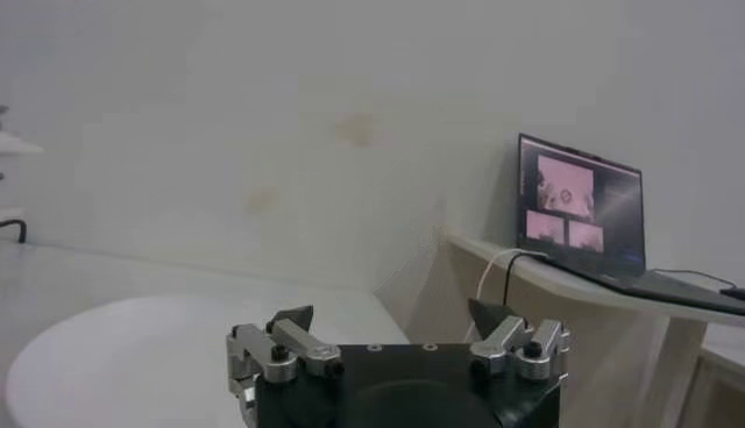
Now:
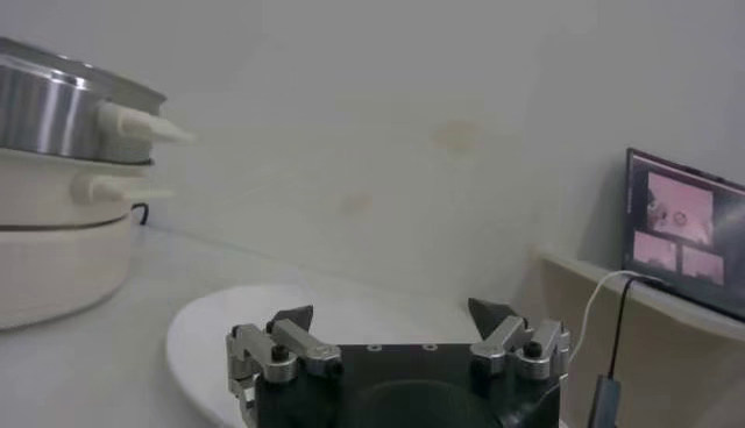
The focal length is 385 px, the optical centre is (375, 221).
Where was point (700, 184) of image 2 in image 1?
[581, 163]
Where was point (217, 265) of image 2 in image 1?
[107, 278]
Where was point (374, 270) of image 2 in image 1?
[285, 267]
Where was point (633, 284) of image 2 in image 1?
[518, 260]
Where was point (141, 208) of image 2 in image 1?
[15, 225]
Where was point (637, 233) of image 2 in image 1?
[529, 211]
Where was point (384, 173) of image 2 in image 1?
[287, 170]
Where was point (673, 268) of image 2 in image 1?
[561, 241]
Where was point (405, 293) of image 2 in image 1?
[318, 287]
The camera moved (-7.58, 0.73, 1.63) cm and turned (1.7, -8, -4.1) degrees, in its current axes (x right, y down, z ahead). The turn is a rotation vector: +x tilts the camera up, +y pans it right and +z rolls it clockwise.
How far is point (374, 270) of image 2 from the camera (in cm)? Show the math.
Match in image 1: (285, 267)
Lens distortion: small
Corrected for the turn = (285, 267) rotated by (-1.7, 8, 4.1) degrees = (337, 273)
Shift in x = 337 - 374 = -37 px
Pixels from centre = 337 - 375 = -38 px
Depth = (focal length * move right - pixels from centre * move ahead) / shift = (385 * (-7.58) - (-38) * 1.63) / (-37) = (-2918.3 - (-61.94)) / (-37) = -2856.36 / (-37) = 77.2 cm
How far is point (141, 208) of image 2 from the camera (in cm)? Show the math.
Match in image 1: (15, 225)
Lens distortion: small
Corrected for the turn = (15, 225) rotated by (-1.7, 8, 4.1) degrees = (105, 214)
Shift in x = 105 - 141 = -36 px
Pixels from centre = 105 - 375 = -270 px
Depth = (focal length * move right - pixels from centre * move ahead) / shift = (385 * (-7.58) - (-270) * 1.63) / (-36) = (-2918.3 - (-440.1)) / (-36) = -2478.2 / (-36) = 68.8 cm
